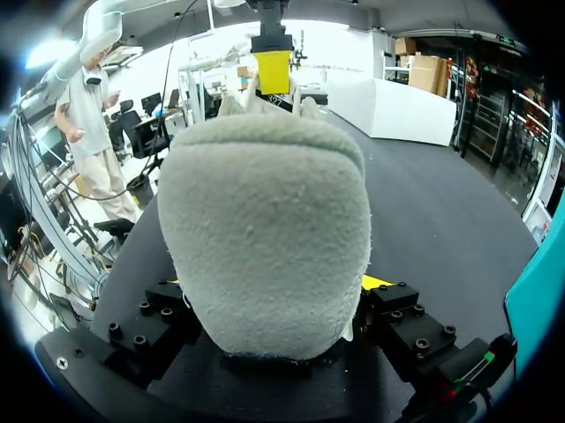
**As seen in the photo, which lies farther from the camera: the spot at pixel x=171, y=158 or the spot at pixel x=191, y=65?**
the spot at pixel x=191, y=65

**As seen in the photo, which lies farther from the camera: the spot at pixel x=157, y=102 or the spot at pixel x=416, y=168?**
the spot at pixel x=157, y=102

**As seen in the photo, which lies farther from the camera: the spot at pixel x=151, y=191 or the spot at pixel x=219, y=92?**
the spot at pixel x=219, y=92

